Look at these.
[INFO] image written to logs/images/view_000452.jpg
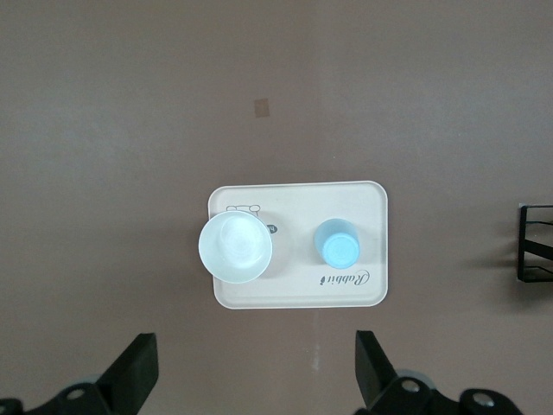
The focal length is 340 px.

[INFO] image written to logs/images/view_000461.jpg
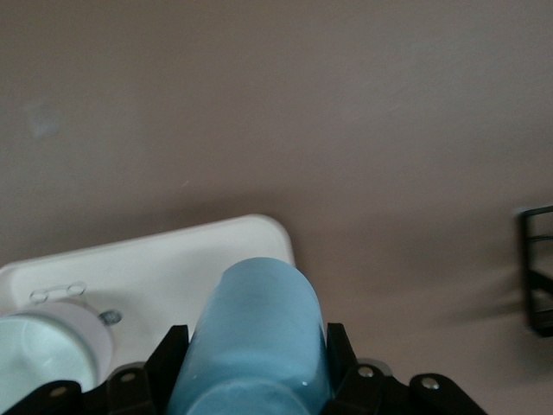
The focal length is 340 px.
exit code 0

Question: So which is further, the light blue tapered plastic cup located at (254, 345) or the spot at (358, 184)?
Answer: As for the light blue tapered plastic cup located at (254, 345) and the spot at (358, 184), the farther away is the spot at (358, 184).

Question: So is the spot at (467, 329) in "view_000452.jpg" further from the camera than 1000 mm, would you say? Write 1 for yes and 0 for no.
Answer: 0

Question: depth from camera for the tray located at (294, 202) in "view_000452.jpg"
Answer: Measured from the camera, the tray located at (294, 202) in "view_000452.jpg" is 576 mm away.

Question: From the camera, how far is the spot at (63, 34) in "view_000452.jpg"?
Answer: The spot at (63, 34) in "view_000452.jpg" sits 564 mm from the camera.

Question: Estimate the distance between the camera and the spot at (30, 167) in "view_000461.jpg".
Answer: The image puts the spot at (30, 167) in "view_000461.jpg" at a depth of 321 mm.

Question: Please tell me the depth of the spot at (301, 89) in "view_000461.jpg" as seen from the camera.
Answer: From where the picture was taken, the spot at (301, 89) in "view_000461.jpg" is about 305 mm away.

